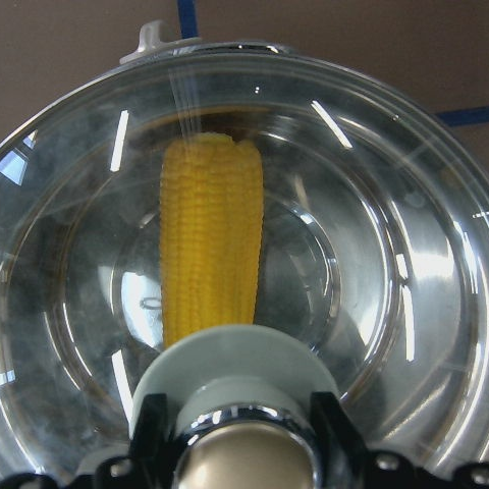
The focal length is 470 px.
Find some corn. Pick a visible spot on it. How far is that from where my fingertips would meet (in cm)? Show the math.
Where the fingertips would meet: at (238, 418), depth ≈ 16.0 cm
Corn: at (211, 183), depth ≈ 21.4 cm
Ahead = object depth - fingertip depth = 21.4 - 16.0 = 5.4 cm
Right of the fingertips ≈ -0.9 cm
Down from the fingertips ≈ -8.6 cm
Total distance = √(ahead² + right² + down²) = √(5.4² + (-0.9)² + (-8.6)²) = 10.2 cm
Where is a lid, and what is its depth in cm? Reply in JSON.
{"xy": [391, 257], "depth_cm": 25.5}
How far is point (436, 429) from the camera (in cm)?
21.6
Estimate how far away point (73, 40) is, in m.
0.288
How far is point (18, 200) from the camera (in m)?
0.183
